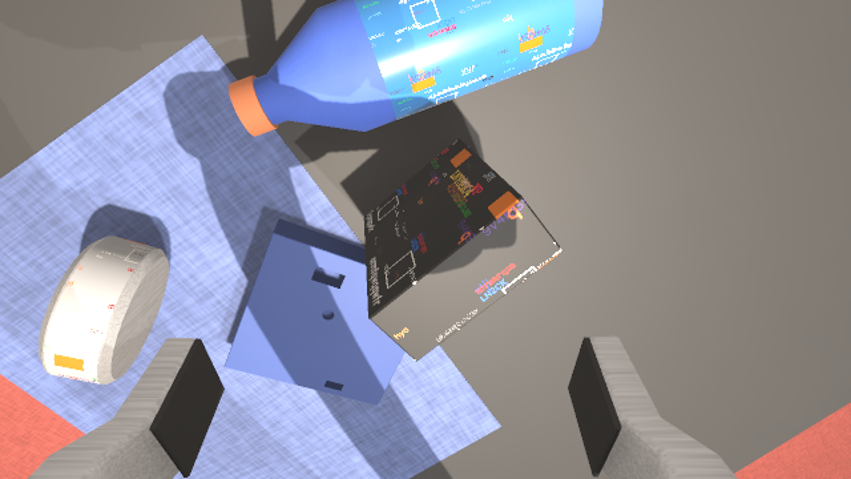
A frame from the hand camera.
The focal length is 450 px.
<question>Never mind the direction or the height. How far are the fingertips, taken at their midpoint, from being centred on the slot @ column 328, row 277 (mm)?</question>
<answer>70</answer>
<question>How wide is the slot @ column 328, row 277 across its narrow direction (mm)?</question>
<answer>11</answer>
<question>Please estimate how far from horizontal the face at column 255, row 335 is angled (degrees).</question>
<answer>0</answer>
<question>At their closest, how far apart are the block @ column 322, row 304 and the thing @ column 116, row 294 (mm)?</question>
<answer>53</answer>
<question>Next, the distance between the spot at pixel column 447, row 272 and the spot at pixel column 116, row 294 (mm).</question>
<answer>182</answer>
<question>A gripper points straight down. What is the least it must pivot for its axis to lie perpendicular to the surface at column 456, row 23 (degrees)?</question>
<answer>8</answer>
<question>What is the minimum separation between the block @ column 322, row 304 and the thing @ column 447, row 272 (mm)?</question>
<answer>7</answer>
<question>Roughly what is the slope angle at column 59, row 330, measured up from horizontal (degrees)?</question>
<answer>14</answer>
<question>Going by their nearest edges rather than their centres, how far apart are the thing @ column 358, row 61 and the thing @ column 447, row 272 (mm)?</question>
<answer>32</answer>
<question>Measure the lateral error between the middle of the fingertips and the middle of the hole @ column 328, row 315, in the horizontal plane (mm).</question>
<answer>98</answer>
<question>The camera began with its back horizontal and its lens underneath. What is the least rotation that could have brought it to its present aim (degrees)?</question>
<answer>25</answer>
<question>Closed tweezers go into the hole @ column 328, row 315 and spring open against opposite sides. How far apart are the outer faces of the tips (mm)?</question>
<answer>8</answer>
